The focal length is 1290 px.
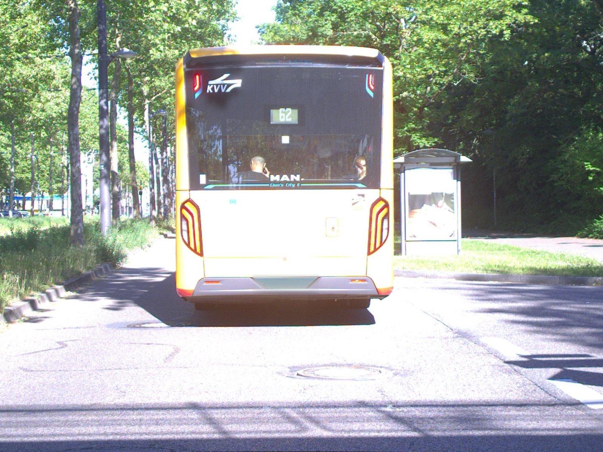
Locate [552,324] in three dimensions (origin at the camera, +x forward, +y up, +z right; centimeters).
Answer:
(1535, -115, 298)

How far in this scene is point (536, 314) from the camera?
54.5ft

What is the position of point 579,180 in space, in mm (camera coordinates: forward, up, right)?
(48662, 1698, 10460)

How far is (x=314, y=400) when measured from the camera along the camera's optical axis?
9.85 m

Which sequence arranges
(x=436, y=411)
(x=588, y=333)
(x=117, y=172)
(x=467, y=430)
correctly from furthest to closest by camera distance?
(x=117, y=172), (x=588, y=333), (x=436, y=411), (x=467, y=430)

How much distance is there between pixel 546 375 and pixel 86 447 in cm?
459

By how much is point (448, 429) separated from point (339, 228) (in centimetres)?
587

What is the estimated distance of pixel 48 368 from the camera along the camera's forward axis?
1184 centimetres

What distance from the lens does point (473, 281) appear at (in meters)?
23.7

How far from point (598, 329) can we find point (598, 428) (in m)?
6.09

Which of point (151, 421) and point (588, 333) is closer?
point (151, 421)

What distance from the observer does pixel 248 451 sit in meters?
7.94

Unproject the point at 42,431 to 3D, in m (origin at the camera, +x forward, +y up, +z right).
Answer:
(8.74, -1.39, -1.76)

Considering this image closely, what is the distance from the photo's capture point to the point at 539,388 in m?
10.6

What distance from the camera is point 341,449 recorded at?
8.03 m

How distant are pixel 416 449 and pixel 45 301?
37.3 ft

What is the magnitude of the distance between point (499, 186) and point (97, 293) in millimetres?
44824

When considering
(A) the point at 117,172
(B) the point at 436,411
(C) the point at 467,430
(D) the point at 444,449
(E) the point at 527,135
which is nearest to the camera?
(D) the point at 444,449

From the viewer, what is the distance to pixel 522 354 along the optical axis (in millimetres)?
12662

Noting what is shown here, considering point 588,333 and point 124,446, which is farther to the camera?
point 588,333

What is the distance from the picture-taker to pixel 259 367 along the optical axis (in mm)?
11884

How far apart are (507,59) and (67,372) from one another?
3371 cm

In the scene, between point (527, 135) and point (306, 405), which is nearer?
point (306, 405)
